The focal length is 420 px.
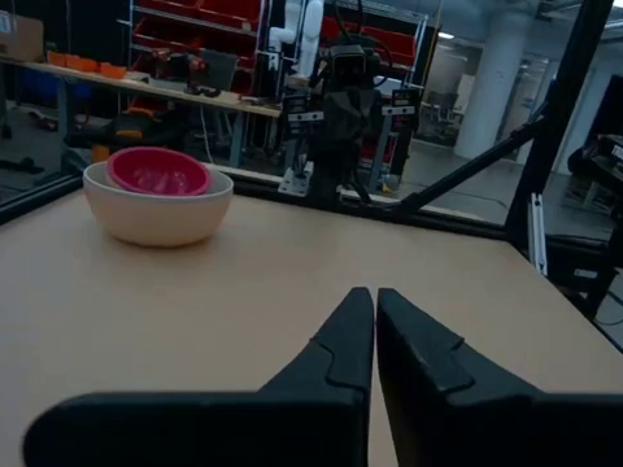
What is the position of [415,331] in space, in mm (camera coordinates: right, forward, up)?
(20, 78, -19)

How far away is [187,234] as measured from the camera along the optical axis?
52.0cm

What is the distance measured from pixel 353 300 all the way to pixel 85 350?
12.55 inches

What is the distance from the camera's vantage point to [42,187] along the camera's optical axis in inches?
24.33

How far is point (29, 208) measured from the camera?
0.572 metres

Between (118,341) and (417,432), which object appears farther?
(118,341)

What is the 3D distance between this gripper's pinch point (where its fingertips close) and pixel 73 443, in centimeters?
8.1

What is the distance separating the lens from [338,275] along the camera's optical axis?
0.545 m

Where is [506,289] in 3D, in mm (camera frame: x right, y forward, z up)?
(284, 589, -82)

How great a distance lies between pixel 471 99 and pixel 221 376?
5.081m

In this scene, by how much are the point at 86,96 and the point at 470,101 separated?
384.9 centimetres

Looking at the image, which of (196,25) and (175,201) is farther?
(196,25)

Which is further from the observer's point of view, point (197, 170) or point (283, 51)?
point (283, 51)

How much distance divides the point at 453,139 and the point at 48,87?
4109mm

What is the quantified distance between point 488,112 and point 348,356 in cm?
523.4

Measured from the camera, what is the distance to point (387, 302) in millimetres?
95

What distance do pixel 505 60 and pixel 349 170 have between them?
463.8 cm

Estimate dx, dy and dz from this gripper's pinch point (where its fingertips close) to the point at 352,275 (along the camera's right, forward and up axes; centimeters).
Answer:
(3.6, 44.3, -3.5)

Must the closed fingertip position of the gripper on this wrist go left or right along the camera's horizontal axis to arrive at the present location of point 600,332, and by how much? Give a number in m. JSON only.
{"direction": "right", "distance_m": 0.354}

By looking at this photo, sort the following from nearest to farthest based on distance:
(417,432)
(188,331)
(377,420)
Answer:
(417,432)
(377,420)
(188,331)

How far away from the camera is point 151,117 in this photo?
10.054ft

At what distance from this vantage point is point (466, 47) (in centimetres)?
458.0

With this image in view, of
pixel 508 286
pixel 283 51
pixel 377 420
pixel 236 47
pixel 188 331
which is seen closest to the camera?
pixel 377 420

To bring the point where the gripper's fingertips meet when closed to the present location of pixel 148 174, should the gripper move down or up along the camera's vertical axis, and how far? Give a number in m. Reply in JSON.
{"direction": "up", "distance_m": 0.096}

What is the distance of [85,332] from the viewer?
0.362 metres

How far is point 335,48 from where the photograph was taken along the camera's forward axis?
608 millimetres

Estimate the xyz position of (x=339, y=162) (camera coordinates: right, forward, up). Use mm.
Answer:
(51, 749, 126)
